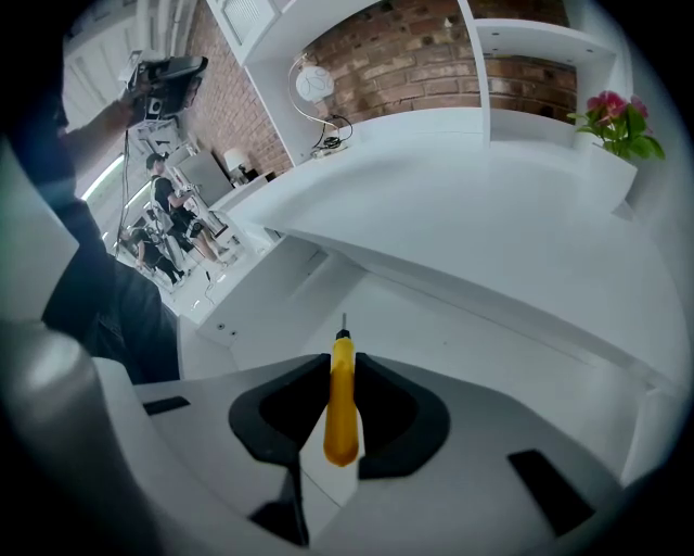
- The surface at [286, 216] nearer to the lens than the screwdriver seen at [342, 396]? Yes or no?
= no
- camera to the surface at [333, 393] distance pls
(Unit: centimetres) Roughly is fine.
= 10
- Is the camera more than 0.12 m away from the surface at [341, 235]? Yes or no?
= yes
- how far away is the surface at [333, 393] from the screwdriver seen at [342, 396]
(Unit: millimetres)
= 6
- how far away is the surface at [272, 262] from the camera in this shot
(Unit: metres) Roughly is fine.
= 0.31
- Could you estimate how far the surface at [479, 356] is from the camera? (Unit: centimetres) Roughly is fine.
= 15
